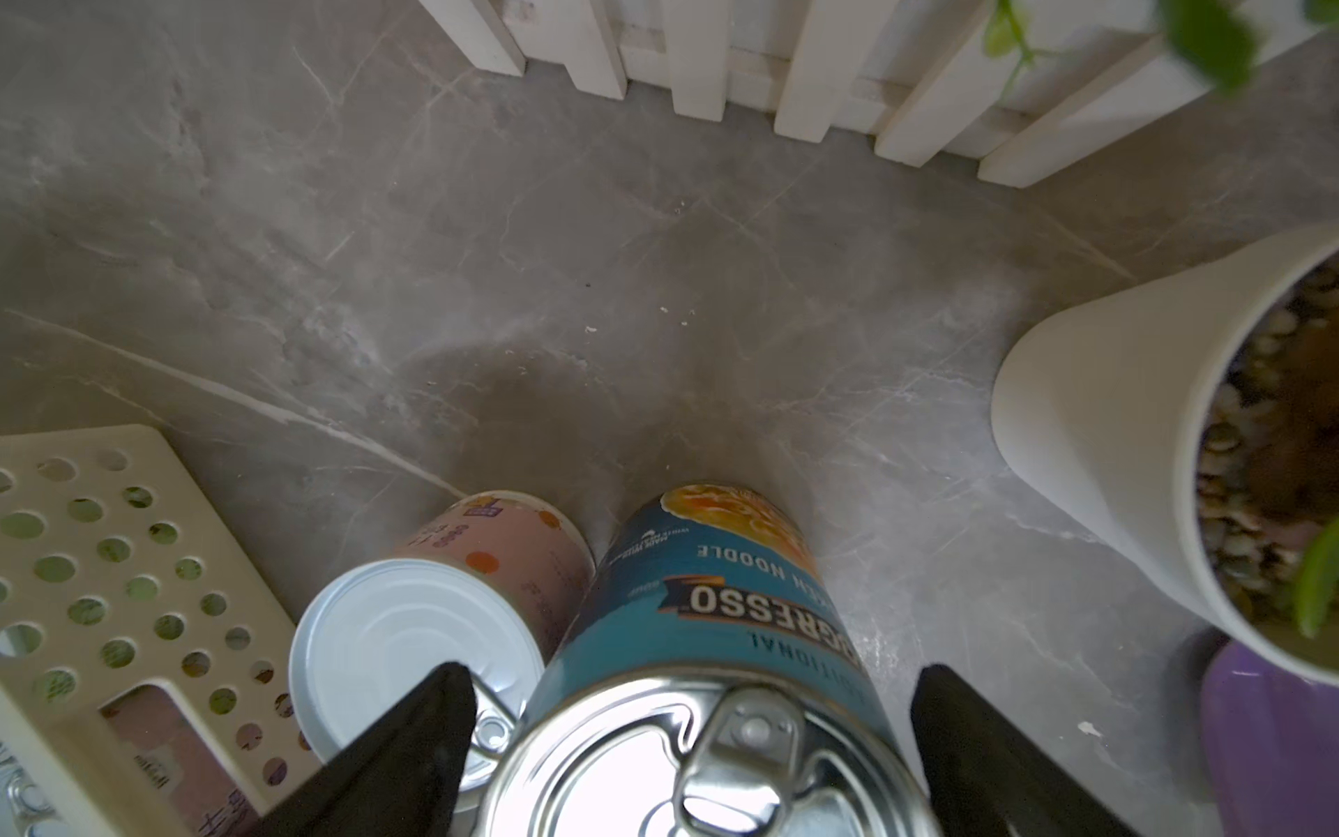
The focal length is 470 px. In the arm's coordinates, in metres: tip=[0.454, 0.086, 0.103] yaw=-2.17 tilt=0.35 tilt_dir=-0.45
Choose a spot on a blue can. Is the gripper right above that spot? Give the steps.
Blue can: pixel (708, 594)
Going straight down, the gripper lands at: (681, 688)
Offset right in the picture ≈ 0.006 m
Offset up in the picture ≈ 0.016 m
Picture right, in the arm's axes = (cos(yaw), sin(yaw)) = (cos(-2.17), sin(-2.17)) = (-0.564, -0.826)
Picture up, in the arm's axes = (-sin(yaw), cos(yaw)) = (0.826, -0.564)
Move = offset right × picture right + offset up × picture up = 0.006 × (-0.564, -0.826) + 0.016 × (0.826, -0.564) = (0.010, -0.014) m
New position = tip + move = (0.454, 0.086) + (0.010, -0.014) = (0.464, 0.072) m
Length of the move = √(0.010² + (-0.014)²) = 0.017 m
Lined up (within 0.02 m)? 0.017 < 0.02, so yes
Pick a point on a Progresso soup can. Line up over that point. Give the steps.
Progresso soup can: pixel (704, 719)
Going straight down, the gripper lands at: (681, 688)
Offset right in the picture ≈ 0.005 m
Offset up in the picture ≈ 0.005 m (measured in the arm's xy plane; from this camera angle, the point appears below the landing spot)
Picture right, in the arm's axes = (cos(yaw), sin(yaw)) = (cos(-2.17), sin(-2.17)) = (-0.564, -0.826)
Picture up, in the arm's axes = (-sin(yaw), cos(yaw)) = (0.826, -0.564)
Move = offset right × picture right + offset up × picture up = 0.005 × (-0.564, -0.826) + 0.005 × (0.826, -0.564) = (0.001, -0.007) m
New position = tip + move = (0.454, 0.086) + (0.001, -0.007) = (0.455, 0.079) m
Length of the move = √(0.001² + (-0.007)²) = 0.007 m
Lined up to begin with (within 0.02 m)? 0.007 < 0.02, so yes
